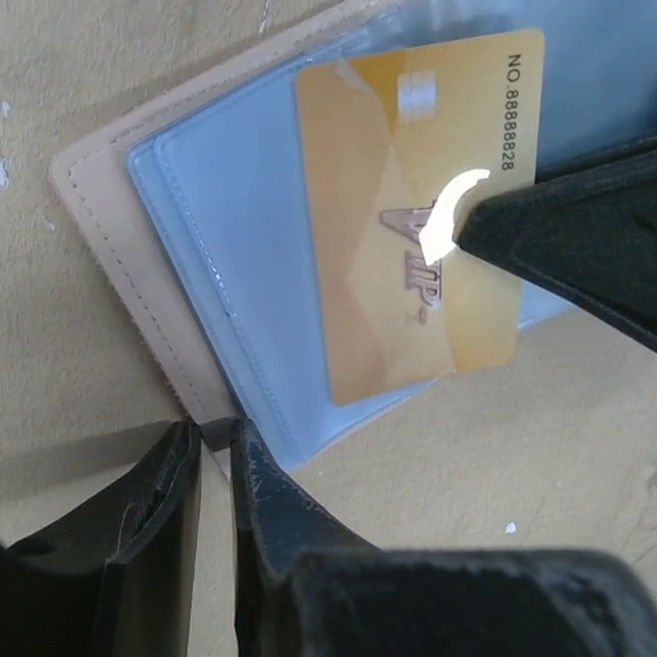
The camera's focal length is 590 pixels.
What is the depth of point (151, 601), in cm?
7.3
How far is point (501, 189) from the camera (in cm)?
13.7
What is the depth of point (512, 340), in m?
0.16
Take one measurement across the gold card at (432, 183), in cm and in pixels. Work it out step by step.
True size ~ 8.3 cm
Edge pixels: (417, 48), (455, 372)
Size in pixels = sqrt((455 - 417)**2 + (372 - 48)**2) = 326 px
